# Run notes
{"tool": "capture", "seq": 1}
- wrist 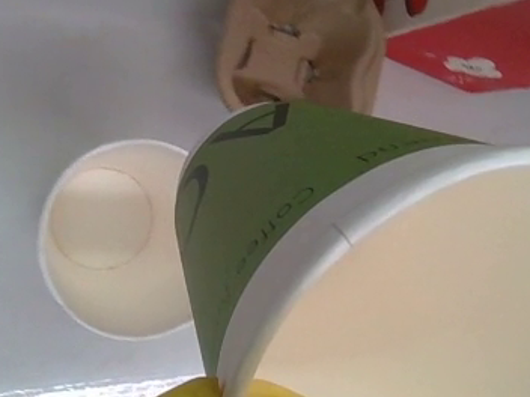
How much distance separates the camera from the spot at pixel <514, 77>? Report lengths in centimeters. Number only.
39.3
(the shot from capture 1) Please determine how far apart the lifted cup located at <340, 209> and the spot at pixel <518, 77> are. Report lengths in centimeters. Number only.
35.6
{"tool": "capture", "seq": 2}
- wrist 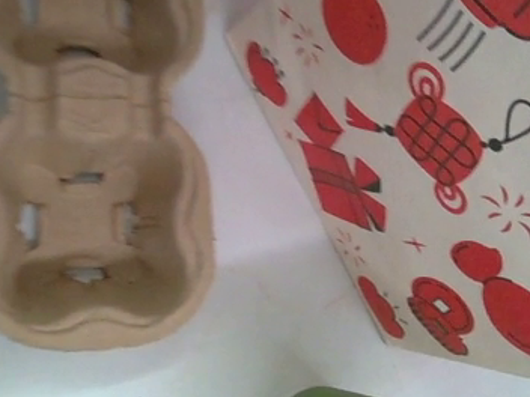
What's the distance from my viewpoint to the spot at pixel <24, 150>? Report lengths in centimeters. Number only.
25.0
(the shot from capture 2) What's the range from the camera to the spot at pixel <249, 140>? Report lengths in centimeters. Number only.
33.6
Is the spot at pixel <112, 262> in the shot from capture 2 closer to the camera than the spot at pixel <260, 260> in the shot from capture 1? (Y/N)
N
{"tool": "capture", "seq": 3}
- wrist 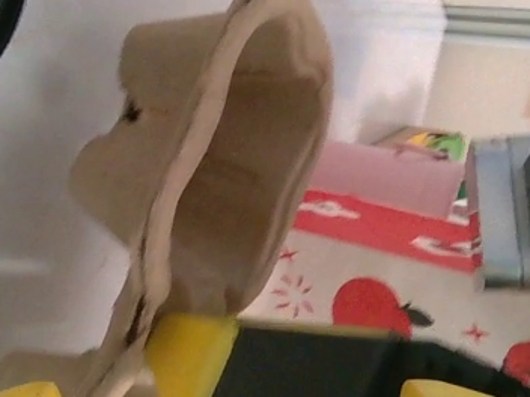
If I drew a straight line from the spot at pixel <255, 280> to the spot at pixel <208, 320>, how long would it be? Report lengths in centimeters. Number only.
7.1
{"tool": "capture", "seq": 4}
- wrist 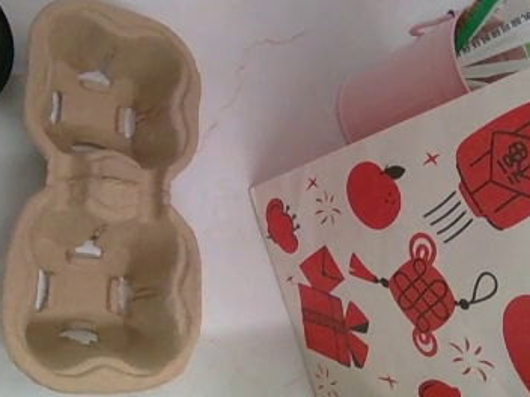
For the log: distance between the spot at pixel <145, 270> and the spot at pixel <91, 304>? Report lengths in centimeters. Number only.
3.6
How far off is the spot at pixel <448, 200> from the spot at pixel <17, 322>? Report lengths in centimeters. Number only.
20.9
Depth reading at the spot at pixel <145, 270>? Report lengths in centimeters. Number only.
33.7
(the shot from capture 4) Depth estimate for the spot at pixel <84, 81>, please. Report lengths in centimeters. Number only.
36.0
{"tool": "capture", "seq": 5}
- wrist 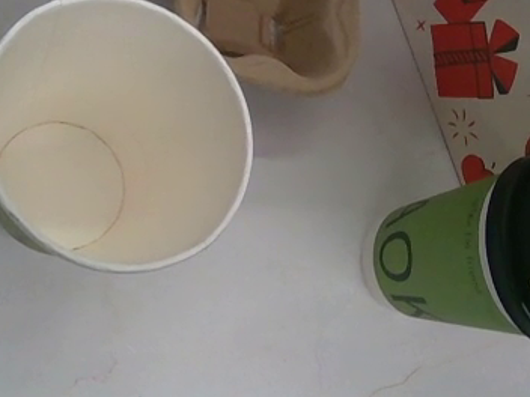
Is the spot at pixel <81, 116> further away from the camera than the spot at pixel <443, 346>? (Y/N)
N
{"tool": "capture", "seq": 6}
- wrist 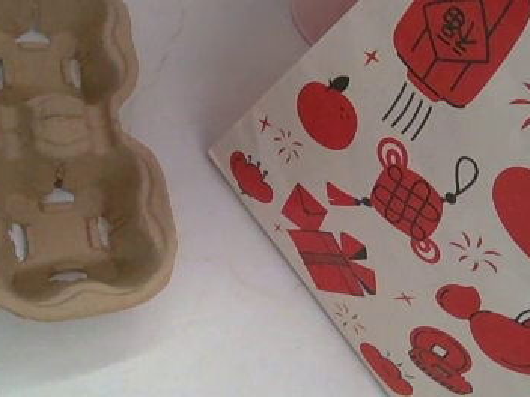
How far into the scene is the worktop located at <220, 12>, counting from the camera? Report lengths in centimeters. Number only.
44.6
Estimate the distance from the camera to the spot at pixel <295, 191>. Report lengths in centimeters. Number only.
35.0
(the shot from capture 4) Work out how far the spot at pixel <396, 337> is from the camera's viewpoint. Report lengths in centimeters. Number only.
33.0
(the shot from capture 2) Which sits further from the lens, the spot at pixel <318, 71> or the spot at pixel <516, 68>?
spot at pixel <318, 71>
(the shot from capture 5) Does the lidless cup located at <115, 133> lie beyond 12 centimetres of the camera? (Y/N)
Y
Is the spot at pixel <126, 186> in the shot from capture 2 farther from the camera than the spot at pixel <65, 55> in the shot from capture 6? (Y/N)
N
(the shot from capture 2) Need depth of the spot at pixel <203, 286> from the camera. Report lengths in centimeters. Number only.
26.8
